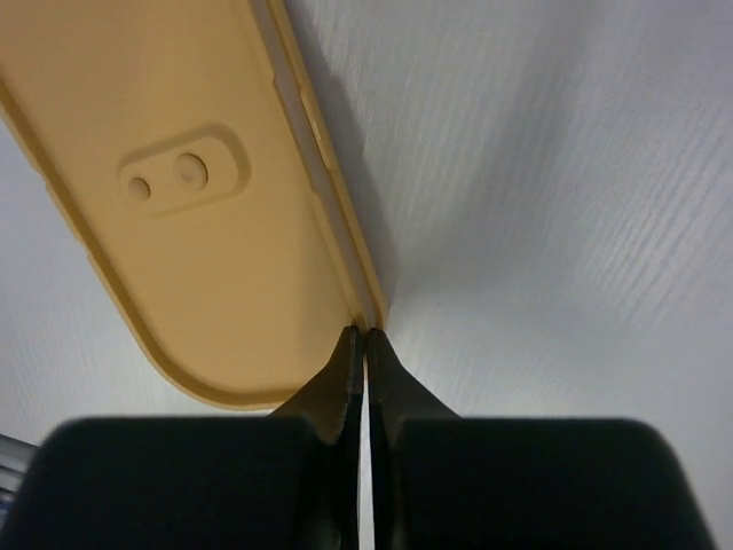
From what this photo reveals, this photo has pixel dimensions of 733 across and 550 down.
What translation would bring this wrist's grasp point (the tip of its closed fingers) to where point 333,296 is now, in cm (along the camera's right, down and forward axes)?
(-1.1, -1.4, 0.2)

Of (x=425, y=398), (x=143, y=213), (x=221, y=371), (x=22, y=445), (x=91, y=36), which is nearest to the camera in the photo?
(x=425, y=398)

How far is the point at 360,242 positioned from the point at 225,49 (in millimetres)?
67

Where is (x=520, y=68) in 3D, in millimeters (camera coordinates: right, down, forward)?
(39, -56, 117)

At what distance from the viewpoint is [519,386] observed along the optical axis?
0.169m

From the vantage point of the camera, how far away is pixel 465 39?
0.116 meters

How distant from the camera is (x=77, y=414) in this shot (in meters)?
0.239

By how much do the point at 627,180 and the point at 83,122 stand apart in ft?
0.542

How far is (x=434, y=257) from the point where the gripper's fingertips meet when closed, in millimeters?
35

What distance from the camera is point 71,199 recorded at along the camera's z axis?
0.153 m

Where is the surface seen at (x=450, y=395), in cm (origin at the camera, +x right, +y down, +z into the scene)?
(3.2, 4.6, 17.9)

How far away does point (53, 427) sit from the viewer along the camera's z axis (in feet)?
0.822

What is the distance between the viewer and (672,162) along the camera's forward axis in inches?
4.76

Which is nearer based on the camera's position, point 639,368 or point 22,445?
point 639,368

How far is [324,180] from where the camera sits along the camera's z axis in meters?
0.134

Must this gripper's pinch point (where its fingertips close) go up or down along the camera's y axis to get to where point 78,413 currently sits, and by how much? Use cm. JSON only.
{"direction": "down", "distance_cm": 5.2}

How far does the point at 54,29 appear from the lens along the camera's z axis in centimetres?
12.9

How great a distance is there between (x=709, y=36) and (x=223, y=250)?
14.6 centimetres

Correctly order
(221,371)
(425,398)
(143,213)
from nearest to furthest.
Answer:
1. (425,398)
2. (143,213)
3. (221,371)

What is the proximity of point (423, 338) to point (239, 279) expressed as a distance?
0.070 meters

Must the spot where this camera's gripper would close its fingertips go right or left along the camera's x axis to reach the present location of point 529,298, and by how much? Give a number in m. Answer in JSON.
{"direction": "right", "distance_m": 0.055}

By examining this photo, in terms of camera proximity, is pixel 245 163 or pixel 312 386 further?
pixel 245 163

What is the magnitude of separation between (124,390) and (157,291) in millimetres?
86

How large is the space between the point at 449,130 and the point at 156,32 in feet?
0.283

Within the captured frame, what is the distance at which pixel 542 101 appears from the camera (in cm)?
12.0

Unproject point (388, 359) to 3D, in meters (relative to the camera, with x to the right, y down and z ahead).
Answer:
(0.004, 0.020, 0.113)
